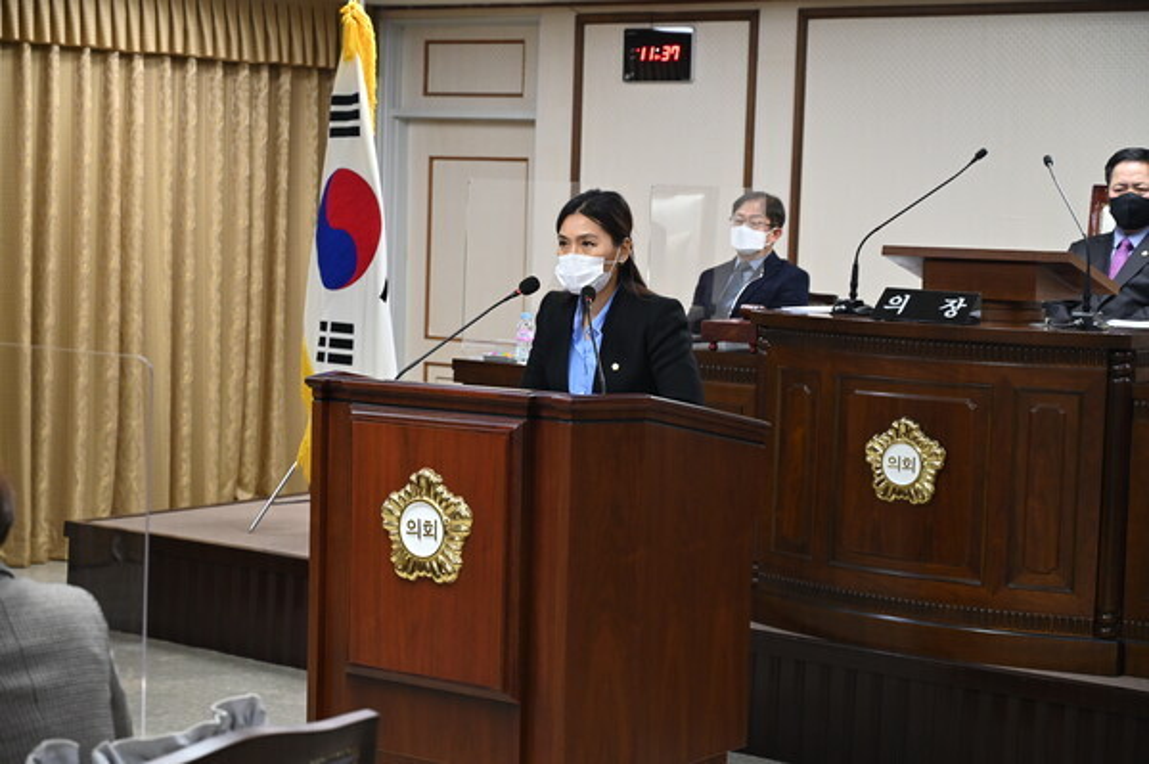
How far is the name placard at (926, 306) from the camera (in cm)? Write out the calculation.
Edge pixels: (875, 303), (981, 308)
Physical size ≈ 28.9 cm
Size in pixels = √((981 − 875)² + (308 − 303)²) = 106 px
Focal length ≈ 2230 px
Distance = focal length × physical size ÷ size in pixels = 2230 × 28.9 ÷ 106 = 608.0 cm
